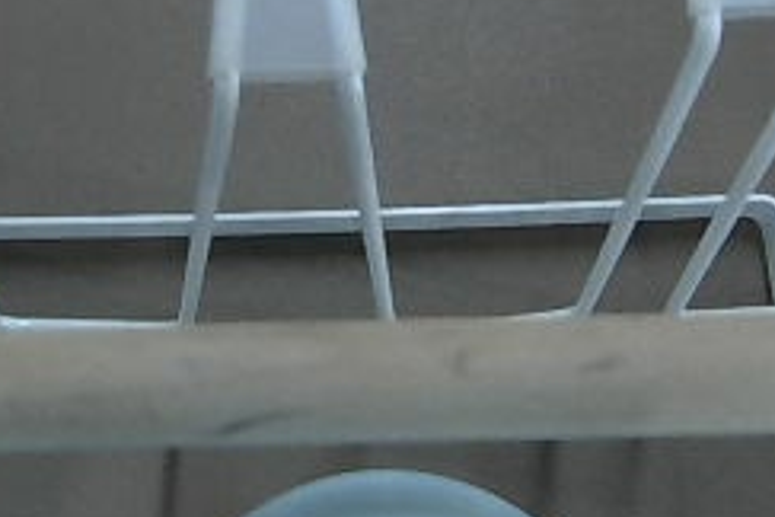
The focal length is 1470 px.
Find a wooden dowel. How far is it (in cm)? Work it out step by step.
Position in the image: (601, 378)
Edges: (293, 322), (295, 440)
Apparent size = sqrt((295 - 293)^2 + (440 - 322)^2) = 118 px
Physical size: about 1.3 cm
Distance from the camera = focal length * physical size / apparent size = 1470 * 1.3 / 118 = 16.2 cm
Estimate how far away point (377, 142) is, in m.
0.353
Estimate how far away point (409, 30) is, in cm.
36.3
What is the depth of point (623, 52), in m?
0.360
